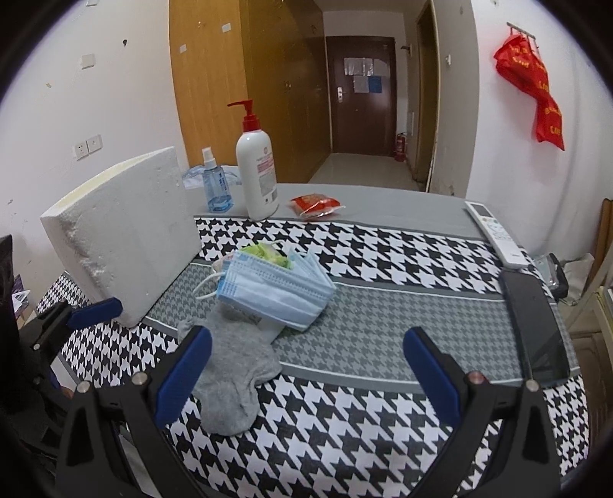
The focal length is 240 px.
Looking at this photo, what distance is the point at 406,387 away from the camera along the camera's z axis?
15.5 cm

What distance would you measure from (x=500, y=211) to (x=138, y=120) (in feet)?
7.18

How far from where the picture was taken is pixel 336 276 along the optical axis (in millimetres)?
262

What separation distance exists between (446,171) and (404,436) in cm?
167.7

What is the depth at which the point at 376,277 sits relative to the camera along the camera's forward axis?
255mm

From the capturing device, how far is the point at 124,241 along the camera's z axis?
0.19 metres

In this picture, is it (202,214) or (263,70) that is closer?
(202,214)

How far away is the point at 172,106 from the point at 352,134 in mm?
2798

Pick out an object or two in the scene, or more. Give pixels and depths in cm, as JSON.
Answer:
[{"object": "masks", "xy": [274, 291], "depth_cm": 19.0}, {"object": "sock", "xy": [234, 379], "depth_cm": 16.0}]

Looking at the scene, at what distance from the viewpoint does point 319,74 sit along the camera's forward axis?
2371 millimetres

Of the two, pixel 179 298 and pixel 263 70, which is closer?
pixel 179 298

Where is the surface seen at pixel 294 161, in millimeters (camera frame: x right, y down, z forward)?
(-114, -906, 2012)

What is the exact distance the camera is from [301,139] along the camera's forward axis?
2.12m

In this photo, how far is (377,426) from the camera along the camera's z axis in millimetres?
134

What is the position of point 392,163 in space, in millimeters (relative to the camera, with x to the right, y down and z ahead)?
(1229, -1393, 3016)

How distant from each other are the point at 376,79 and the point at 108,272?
3.79 meters

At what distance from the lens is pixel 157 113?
1058 mm

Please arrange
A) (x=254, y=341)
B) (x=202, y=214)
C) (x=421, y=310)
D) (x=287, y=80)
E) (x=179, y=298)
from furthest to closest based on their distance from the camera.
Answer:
(x=287, y=80)
(x=202, y=214)
(x=179, y=298)
(x=421, y=310)
(x=254, y=341)
